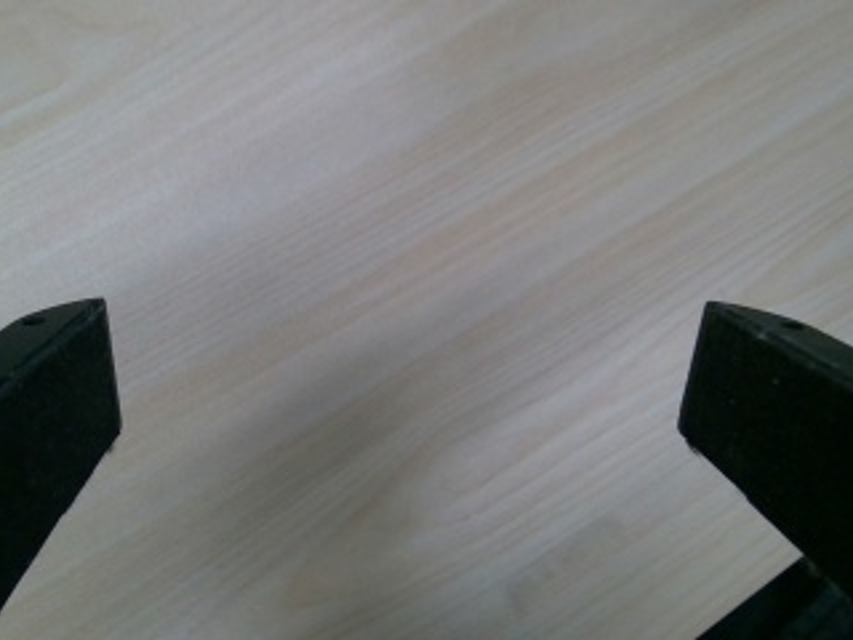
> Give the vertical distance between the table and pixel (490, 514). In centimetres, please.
Its height is 0.0 centimeters.
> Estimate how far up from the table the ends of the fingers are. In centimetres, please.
The drop is 5.4 centimeters.
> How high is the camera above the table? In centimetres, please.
The camera is at 16.3 centimeters.
